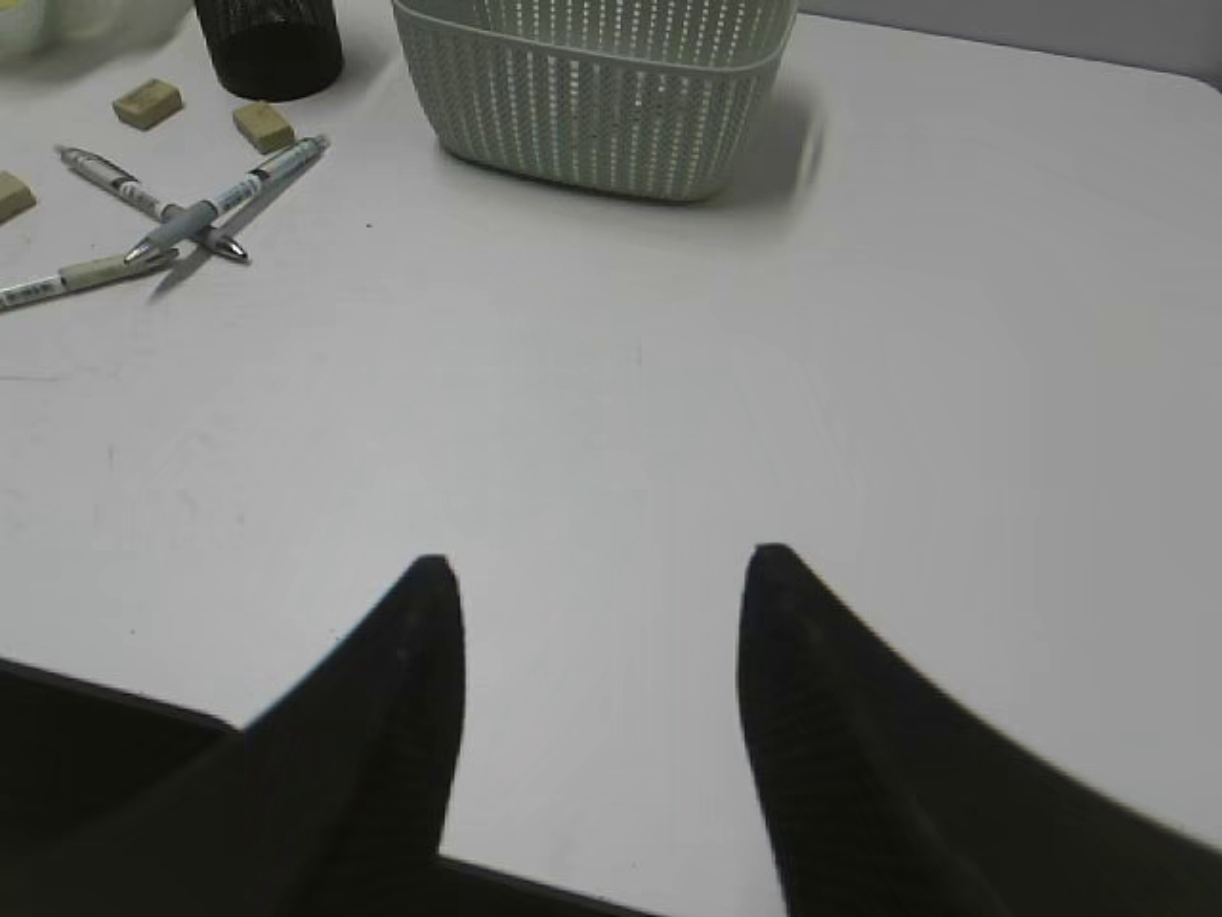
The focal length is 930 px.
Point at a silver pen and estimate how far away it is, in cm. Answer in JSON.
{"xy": [100, 272], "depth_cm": 47.0}
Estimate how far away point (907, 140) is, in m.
0.58
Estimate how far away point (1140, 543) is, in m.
0.40
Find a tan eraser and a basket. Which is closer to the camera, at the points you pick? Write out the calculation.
Tan eraser: at (256, 119), depth: about 54.4 cm
Basket: at (621, 96), depth: about 47.1 cm
Compare the depths: 47.1 < 54.4
Answer: basket
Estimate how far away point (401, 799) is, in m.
0.09
